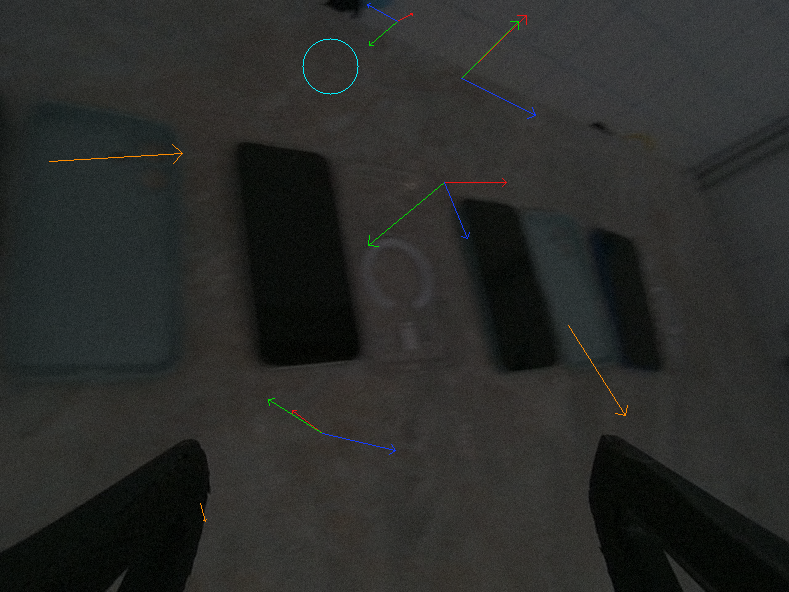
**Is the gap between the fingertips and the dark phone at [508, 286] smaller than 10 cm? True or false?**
false

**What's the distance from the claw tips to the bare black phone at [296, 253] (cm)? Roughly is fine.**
22

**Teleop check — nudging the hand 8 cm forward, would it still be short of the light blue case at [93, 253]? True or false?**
true

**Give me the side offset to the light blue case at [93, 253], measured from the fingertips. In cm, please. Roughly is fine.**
15 to the left

